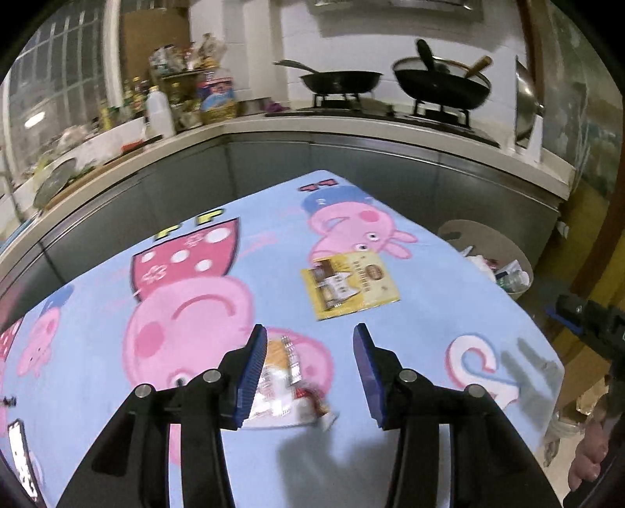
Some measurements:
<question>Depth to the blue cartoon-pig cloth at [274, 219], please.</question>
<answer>approximately 386 mm</answer>
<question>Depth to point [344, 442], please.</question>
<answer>approximately 156 mm</answer>
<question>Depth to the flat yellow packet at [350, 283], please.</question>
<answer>approximately 265 mm</answer>
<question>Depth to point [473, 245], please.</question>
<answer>approximately 426 mm</answer>
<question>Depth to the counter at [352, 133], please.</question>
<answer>approximately 555 mm</answer>
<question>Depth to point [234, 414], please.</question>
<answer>approximately 64 mm</answer>
